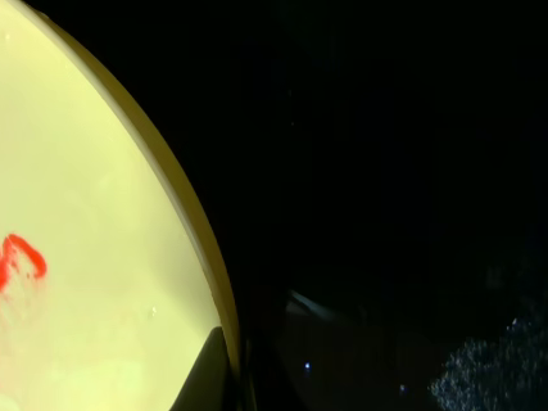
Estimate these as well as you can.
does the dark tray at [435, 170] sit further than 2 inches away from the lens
yes

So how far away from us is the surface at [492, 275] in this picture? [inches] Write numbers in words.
four inches

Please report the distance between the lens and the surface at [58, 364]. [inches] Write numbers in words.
five inches

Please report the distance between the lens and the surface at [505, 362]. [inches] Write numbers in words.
five inches

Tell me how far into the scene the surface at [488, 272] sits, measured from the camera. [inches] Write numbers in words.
four inches

